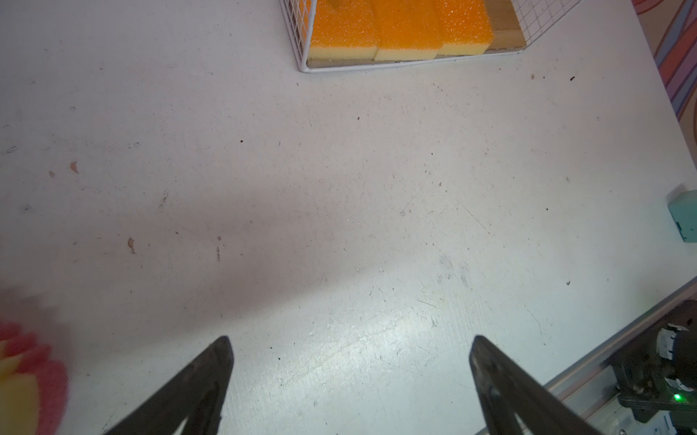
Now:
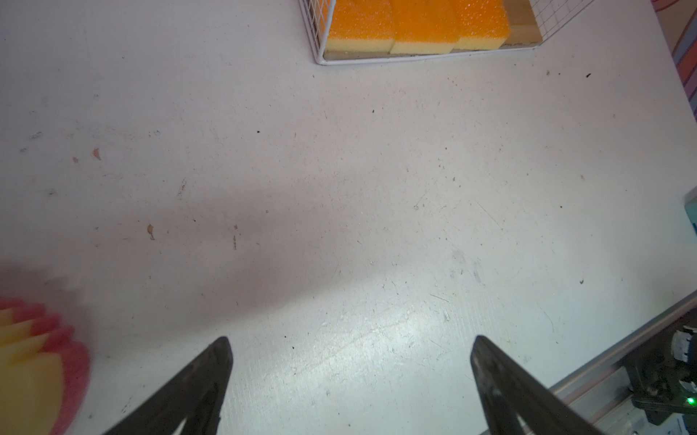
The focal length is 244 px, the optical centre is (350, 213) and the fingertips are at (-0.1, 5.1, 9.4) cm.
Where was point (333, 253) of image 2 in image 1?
[318, 261]
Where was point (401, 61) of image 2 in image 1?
[386, 68]
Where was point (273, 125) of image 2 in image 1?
[257, 135]
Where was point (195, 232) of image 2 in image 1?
[177, 245]
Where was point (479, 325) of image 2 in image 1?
[467, 329]
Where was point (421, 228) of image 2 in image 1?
[408, 234]
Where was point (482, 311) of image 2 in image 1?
[470, 316]
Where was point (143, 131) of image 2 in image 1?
[122, 143]
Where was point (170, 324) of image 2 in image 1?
[152, 339]
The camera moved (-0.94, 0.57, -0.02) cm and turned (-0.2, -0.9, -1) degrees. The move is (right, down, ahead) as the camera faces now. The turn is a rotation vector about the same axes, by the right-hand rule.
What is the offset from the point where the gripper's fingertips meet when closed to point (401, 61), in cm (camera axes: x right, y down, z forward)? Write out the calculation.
Same point in image 1: (386, 68)
Lens distortion: small
Without the rotation = (386, 68) rotated by (0.2, 0.9, 1) degrees = (393, 67)
Parallax in x = 393 - 401 = -8 px, too small to triangulate
Depth ≈ 25.8 cm
Right of the camera ≈ 5.4 cm
Down from the camera ≈ -15.0 cm
Offset = (right, down, depth) - fingertips = (5.4, -15.0, 25.8) - (-0.1, 5.1, 9.4) = (5.5, -20.1, 16.4) cm
Between the fingers? no
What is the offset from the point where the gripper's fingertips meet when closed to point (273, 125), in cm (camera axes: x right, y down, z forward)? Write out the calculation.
Same point in image 1: (257, 135)
Lens distortion: small, but non-square pixels can throw off triangulation
Depth ≈ 21.1 cm
Right of the camera ≈ -6.7 cm
Down from the camera ≈ -7.1 cm
Offset = (right, down, depth) - fingertips = (-6.7, -7.1, 21.1) - (-0.1, 5.1, 9.4) = (-6.6, -12.2, 11.7) cm
Between the fingers? no
